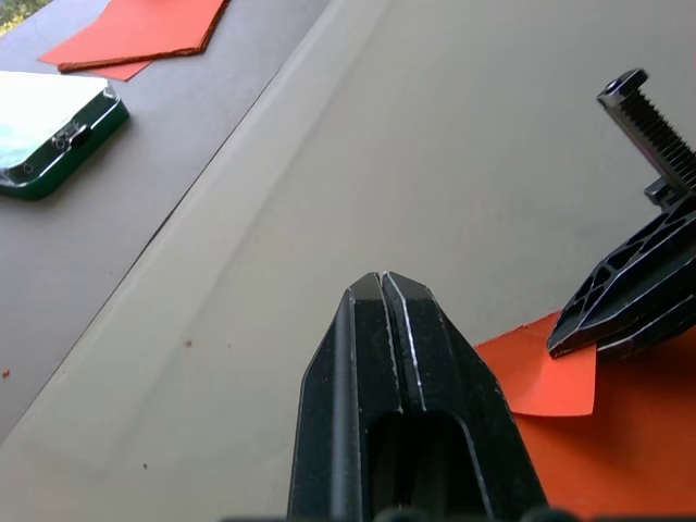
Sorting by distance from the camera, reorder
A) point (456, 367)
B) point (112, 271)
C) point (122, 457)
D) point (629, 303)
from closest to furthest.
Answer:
point (456, 367) < point (629, 303) < point (122, 457) < point (112, 271)

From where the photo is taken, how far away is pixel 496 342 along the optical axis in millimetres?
174

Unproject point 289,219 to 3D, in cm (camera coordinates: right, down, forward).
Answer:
(-3.3, -2.3, 24.5)

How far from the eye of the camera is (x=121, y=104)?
12.19 inches

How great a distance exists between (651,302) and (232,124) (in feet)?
0.87

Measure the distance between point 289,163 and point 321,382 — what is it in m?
0.22

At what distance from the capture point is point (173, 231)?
25.0 cm

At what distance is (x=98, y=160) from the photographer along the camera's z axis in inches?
11.44

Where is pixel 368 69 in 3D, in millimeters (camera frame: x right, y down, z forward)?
(14, -139, 312)

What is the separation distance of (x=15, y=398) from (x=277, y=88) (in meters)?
0.25

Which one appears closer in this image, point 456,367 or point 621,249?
point 456,367

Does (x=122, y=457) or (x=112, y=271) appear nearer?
(x=122, y=457)

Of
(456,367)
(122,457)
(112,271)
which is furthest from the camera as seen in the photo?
(112,271)

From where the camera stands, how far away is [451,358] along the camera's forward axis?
0.07 m

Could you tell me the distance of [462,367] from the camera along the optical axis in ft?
0.21

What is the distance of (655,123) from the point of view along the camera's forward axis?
0.481ft

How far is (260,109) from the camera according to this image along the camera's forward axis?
0.30 metres

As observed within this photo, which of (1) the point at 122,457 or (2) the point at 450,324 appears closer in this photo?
(2) the point at 450,324

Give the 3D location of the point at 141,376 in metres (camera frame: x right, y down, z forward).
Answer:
(-0.095, 0.054, 0.196)

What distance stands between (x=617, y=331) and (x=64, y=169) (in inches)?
12.72

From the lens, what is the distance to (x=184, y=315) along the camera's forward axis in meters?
0.21

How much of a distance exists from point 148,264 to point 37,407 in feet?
0.28

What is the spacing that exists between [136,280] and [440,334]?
0.684 feet
